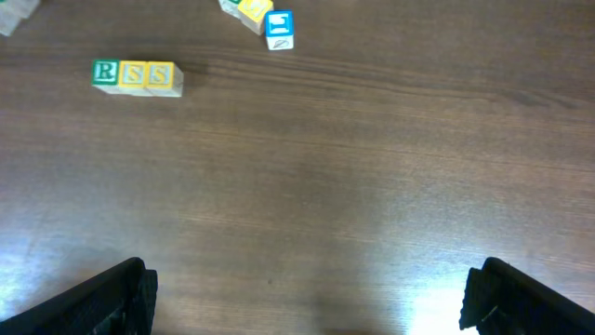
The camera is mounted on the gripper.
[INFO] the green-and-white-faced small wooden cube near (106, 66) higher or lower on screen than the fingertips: higher
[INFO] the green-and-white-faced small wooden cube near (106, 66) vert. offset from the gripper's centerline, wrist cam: up by 3.4 cm
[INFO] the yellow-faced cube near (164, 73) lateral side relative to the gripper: left
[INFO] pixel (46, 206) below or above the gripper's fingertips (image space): above
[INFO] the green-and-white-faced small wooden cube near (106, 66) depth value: 33.8 cm
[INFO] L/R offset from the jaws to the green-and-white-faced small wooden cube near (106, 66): left by 21.5 cm
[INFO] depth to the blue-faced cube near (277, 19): 34.2 cm
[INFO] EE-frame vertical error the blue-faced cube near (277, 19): up by 8.2 cm
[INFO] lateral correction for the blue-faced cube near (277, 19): left
